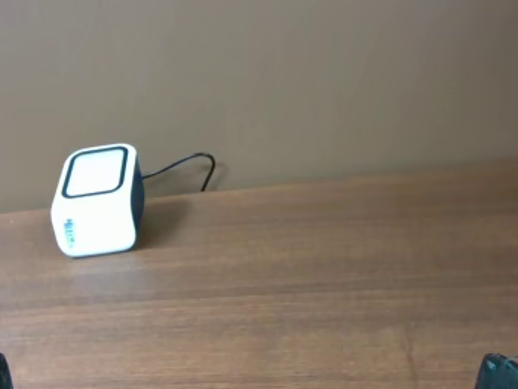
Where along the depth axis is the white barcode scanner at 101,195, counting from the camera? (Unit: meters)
Maybe 0.521 meters.
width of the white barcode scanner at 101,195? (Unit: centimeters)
The white barcode scanner at 101,195: about 9.8 centimeters.
